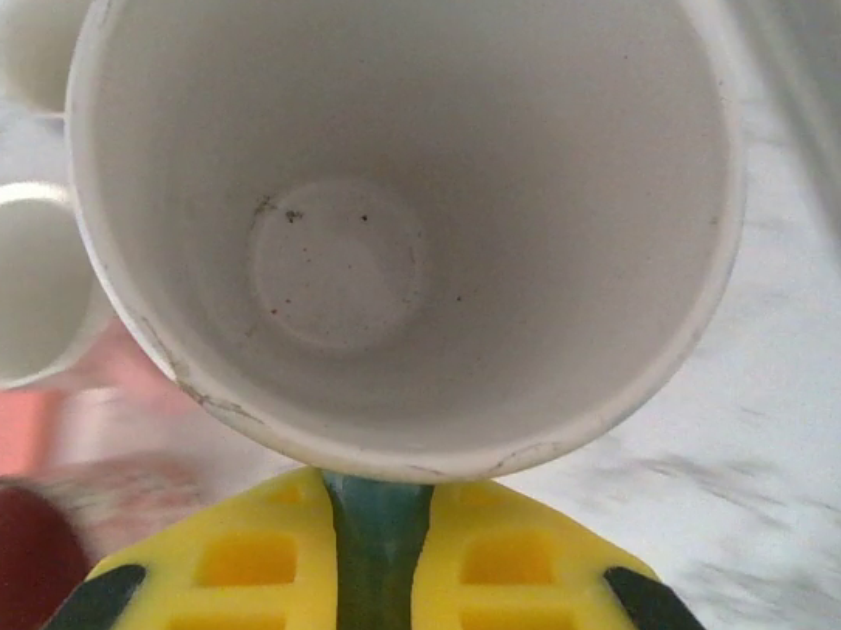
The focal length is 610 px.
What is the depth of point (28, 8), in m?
0.28
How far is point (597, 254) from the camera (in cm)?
8.7
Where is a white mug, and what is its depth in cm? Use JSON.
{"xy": [406, 150], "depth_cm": 12.7}
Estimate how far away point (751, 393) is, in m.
0.31
